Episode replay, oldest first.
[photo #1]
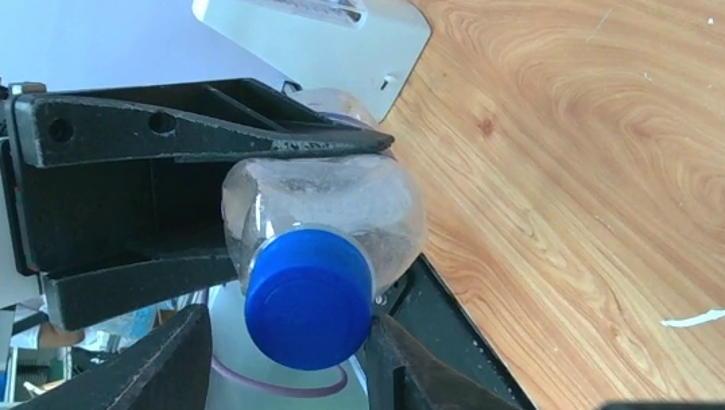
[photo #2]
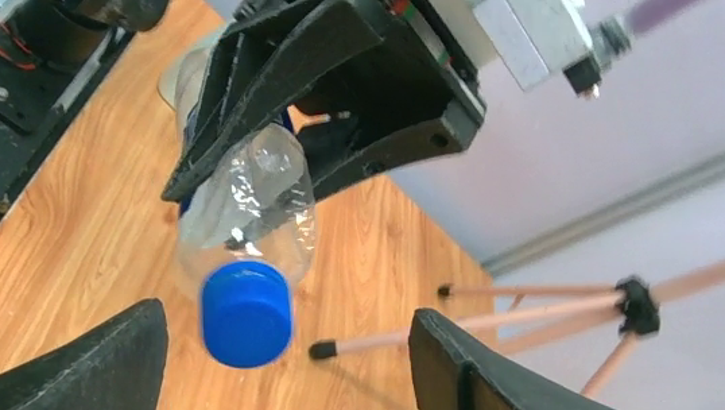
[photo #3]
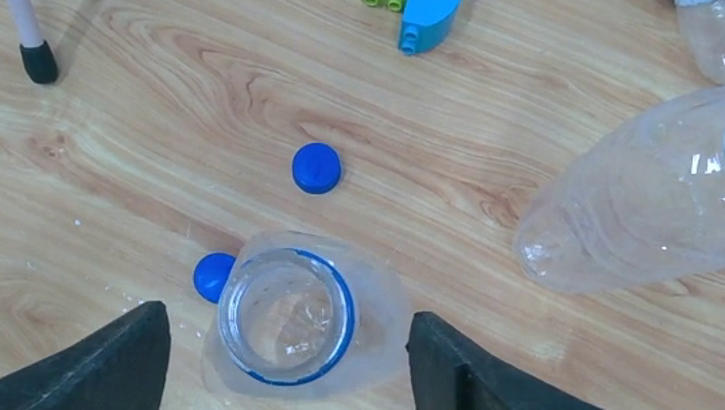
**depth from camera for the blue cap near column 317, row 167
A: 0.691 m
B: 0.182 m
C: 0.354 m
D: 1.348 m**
C

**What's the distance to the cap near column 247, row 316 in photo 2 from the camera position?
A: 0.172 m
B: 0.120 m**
A

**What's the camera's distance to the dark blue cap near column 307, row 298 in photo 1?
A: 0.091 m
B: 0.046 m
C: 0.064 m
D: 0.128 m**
D

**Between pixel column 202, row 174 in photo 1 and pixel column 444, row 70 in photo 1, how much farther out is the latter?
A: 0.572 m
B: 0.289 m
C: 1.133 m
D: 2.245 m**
B

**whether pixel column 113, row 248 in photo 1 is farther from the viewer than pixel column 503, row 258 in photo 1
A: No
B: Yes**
A

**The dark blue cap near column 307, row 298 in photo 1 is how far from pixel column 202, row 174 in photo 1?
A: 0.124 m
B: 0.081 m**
A

